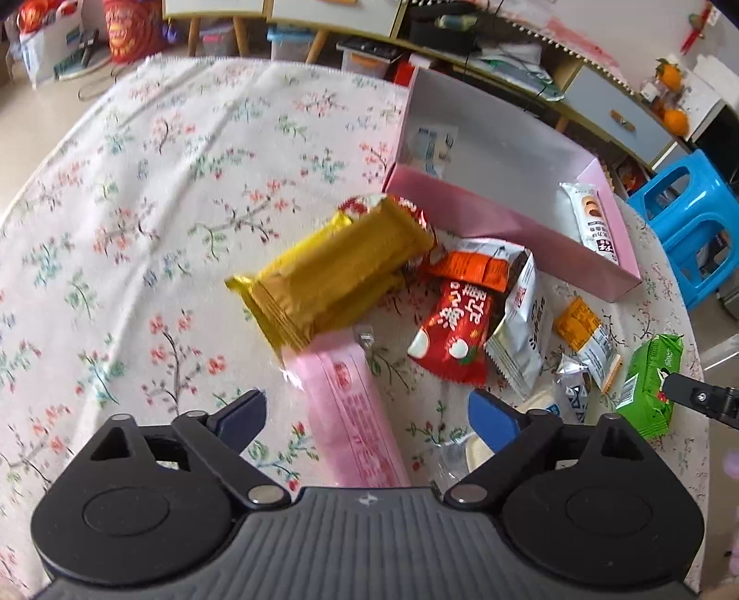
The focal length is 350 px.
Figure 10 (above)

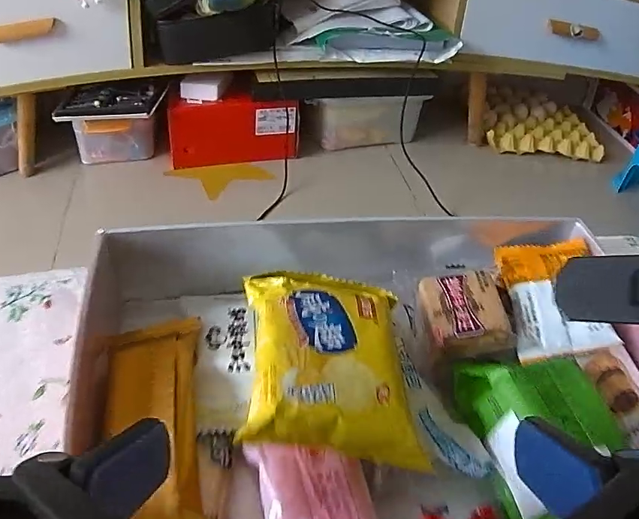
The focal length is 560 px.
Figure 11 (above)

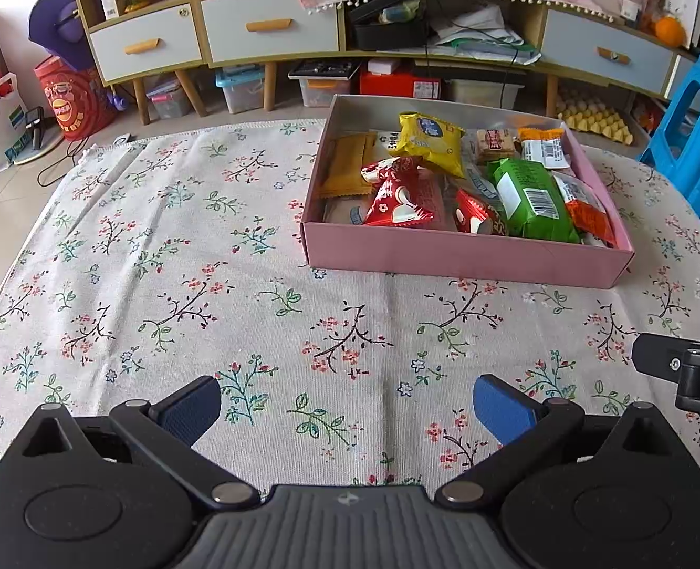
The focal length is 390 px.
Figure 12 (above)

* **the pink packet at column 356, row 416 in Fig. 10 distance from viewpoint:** 153 millimetres.
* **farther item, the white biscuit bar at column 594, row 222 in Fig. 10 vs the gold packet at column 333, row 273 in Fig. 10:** The white biscuit bar.
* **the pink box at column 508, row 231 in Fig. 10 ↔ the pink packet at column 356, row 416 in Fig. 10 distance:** 177 millimetres.
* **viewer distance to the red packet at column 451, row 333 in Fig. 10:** 189 millimetres.
